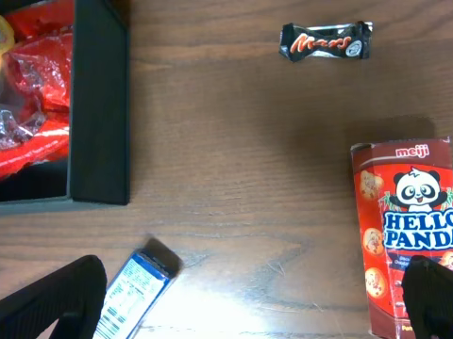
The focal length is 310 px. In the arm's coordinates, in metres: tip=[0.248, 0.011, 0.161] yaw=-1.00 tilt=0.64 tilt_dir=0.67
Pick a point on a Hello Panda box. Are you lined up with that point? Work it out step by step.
Hello Panda box: at (408, 205)
Where the gripper would land if lowered vertically: (267, 249)
Offset right in the image ≈ 0.104 m
Offset up in the image ≈ 0.034 m
Image right, in the arm's axes = (cos(yaw), sin(yaw)) = (cos(-1.00), sin(-1.00)) = (0.540, -0.841)
Image up, in the arm's axes = (-sin(yaw), cos(yaw)) = (0.841, 0.540)
Move = offset right · image right + offset up · image up = 0.104 · (0.540, -0.841) + 0.034 · (0.841, 0.540) = (0.085, -0.069) m
Goal = tip + move = (0.248, 0.011) + (0.085, -0.069) = (0.333, -0.058) m
Distance to move = √(0.085² + (-0.069)²) = 0.109 m
Lined up (within 0.02 m)? 0.109 ≥ 0.02, so no
